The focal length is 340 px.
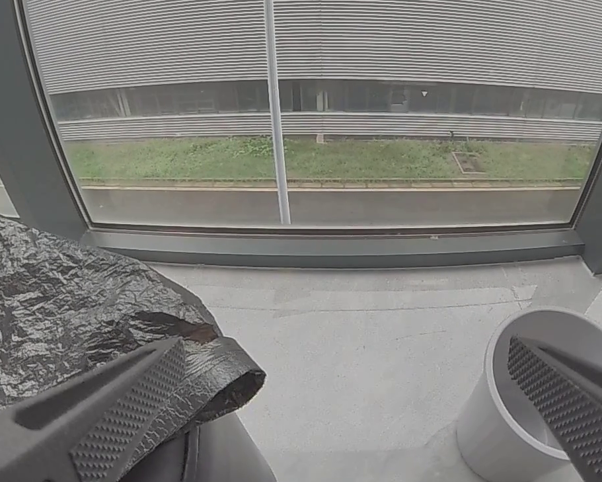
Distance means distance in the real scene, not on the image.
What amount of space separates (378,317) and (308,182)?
1.133 feet

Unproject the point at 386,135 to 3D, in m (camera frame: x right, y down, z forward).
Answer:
(0.184, -0.225, 0.703)

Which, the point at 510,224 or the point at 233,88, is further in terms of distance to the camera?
the point at 510,224

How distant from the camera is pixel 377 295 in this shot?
789mm

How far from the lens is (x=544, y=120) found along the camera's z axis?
637mm

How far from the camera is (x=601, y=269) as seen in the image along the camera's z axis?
0.724m

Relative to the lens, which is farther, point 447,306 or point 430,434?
point 447,306

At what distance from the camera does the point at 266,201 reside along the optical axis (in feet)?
2.774

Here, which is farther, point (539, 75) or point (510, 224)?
point (510, 224)

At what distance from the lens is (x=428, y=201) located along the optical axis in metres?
0.813

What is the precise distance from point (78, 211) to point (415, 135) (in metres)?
0.910

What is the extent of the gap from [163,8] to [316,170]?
1.569 feet

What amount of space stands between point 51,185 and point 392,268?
0.886 metres

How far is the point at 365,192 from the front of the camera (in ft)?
2.652

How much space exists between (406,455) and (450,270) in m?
0.459

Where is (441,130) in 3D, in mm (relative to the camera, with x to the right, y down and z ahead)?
(306, -236, 683)

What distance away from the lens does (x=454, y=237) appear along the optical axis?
0.845m

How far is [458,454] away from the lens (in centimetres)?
51.7

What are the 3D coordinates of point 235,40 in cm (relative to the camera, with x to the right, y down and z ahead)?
(-13.6, -38.0, 59.0)

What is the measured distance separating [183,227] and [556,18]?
1028 mm

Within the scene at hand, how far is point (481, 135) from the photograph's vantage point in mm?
681
